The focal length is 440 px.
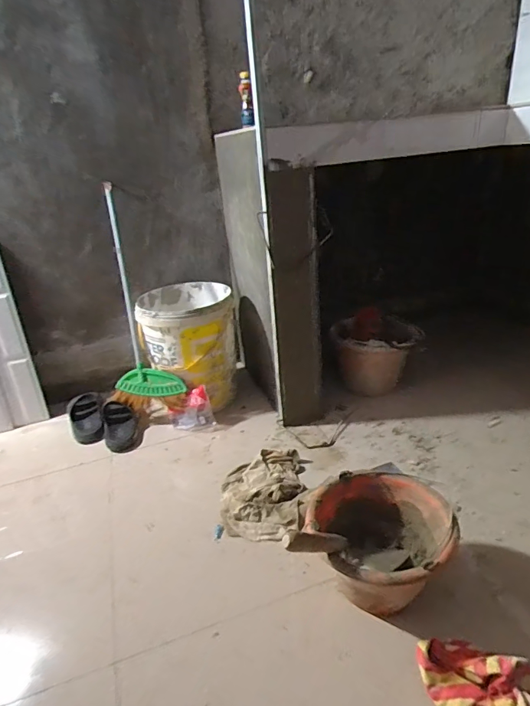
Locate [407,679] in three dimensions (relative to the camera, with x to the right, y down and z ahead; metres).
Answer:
(0.224, 0.515, 0.688)

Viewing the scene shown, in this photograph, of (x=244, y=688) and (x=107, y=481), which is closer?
(x=244, y=688)

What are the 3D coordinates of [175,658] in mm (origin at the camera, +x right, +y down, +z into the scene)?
(-150, 513, 734)

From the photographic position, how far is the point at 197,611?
81.3 centimetres

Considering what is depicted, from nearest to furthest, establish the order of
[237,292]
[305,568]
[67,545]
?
[305,568] < [67,545] < [237,292]

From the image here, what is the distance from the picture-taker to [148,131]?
52.73 inches

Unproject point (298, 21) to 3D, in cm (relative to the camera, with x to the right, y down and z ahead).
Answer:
(10.0, -99.7, 131.3)

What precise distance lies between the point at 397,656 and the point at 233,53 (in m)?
1.566

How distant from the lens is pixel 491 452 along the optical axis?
1139mm

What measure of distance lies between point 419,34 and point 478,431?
1311 millimetres

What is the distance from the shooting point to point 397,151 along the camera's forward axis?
48.14 inches

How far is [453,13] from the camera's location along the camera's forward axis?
4.809 feet

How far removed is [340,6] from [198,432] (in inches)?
53.66

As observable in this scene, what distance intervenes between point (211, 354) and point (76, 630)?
751 millimetres

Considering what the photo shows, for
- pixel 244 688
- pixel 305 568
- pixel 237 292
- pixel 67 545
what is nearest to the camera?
pixel 244 688

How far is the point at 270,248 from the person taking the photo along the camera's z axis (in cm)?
109.1

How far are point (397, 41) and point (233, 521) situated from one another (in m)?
1.579

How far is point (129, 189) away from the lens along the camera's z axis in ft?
4.459

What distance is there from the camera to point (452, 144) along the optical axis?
123.0 centimetres

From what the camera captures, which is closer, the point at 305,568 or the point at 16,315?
the point at 305,568

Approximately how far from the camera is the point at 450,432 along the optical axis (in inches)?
47.81

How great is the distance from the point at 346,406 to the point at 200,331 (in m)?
0.515

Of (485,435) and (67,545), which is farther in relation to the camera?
(485,435)
